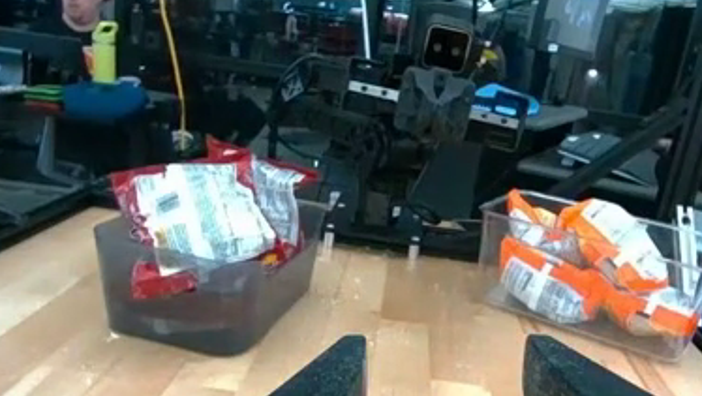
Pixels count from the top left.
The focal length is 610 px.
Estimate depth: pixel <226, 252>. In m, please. roughly 0.463 metres
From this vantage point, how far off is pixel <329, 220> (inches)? roughly 30.4 inches
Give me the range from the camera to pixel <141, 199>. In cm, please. roughly 50.9 centimetres
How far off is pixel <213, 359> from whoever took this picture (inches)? roughly 18.5 inches
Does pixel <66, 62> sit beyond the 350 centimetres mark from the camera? no
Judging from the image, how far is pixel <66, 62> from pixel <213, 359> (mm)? roughly 2138 millimetres
